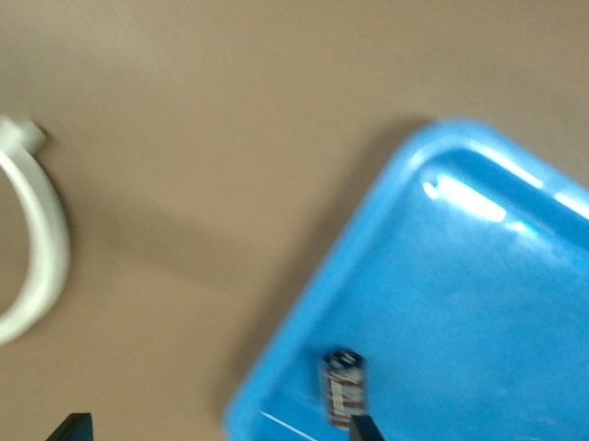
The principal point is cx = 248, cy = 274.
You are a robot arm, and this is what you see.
- Report x, y, z in centimetres for the white curved hook, relative to the camera, with axes x right, y down, z forward.
= (-13.3, 0.0, 28.7)
